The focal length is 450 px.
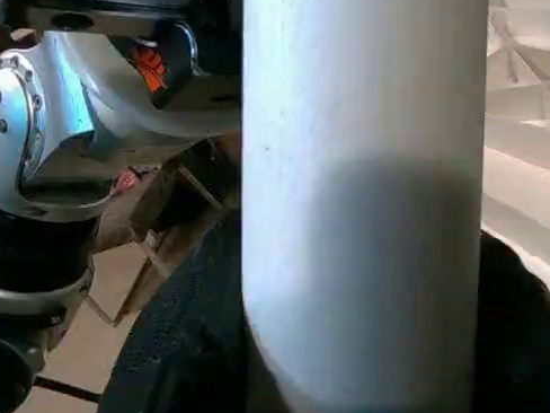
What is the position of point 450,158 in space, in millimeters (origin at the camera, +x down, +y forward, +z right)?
(-7, 65, 26)

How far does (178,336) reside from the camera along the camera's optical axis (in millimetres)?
71

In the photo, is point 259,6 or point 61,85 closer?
point 259,6

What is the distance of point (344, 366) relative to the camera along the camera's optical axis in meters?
0.066

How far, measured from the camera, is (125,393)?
0.064m

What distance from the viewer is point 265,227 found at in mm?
71

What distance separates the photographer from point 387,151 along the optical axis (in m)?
0.062

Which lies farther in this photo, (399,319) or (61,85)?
(61,85)

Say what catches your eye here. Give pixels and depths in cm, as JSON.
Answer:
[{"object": "tube", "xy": [363, 139], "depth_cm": 6.2}]

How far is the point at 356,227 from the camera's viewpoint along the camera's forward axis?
6.4cm

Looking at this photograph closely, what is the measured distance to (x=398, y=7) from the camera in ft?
0.194

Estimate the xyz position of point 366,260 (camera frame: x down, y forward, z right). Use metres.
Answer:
(0.008, 0.064, 0.013)

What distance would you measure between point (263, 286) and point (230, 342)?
10 millimetres

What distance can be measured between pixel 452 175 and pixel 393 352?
28mm

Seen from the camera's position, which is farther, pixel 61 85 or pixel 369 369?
pixel 61 85

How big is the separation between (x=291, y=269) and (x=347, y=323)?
0.011 metres

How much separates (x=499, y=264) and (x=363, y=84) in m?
0.044

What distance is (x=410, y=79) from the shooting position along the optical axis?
0.199 feet
